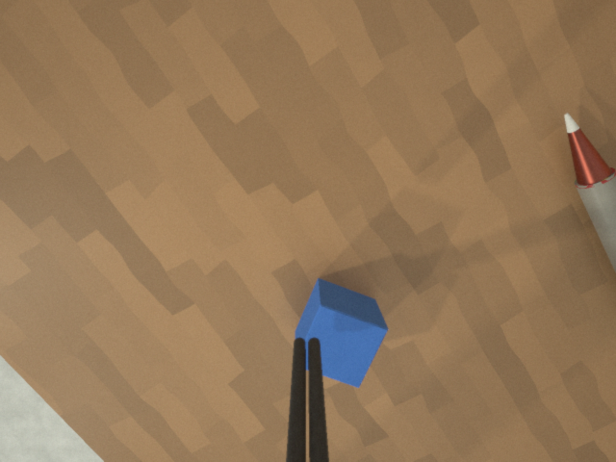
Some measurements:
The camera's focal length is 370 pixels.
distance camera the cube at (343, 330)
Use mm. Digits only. 152
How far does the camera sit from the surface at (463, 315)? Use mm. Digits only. 184
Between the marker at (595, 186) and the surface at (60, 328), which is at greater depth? surface at (60, 328)
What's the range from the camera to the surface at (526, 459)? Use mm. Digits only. 206
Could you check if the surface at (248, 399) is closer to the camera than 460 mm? Yes.
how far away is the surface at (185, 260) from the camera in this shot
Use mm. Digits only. 176
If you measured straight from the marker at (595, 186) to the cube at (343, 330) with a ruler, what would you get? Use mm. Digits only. 122
